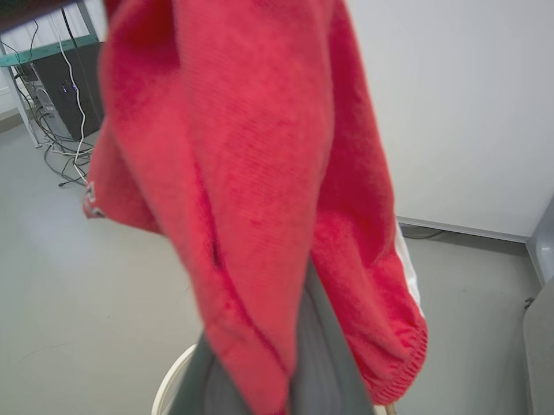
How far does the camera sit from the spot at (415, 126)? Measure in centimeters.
57.2 centimeters.
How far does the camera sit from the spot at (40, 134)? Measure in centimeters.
168.8 centimeters.
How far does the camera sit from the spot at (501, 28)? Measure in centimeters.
42.7 centimeters.
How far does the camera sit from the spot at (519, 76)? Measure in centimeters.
45.5 centimeters.
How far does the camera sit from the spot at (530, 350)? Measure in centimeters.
39.1 centimeters.
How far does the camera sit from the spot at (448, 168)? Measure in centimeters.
59.8 centimeters.
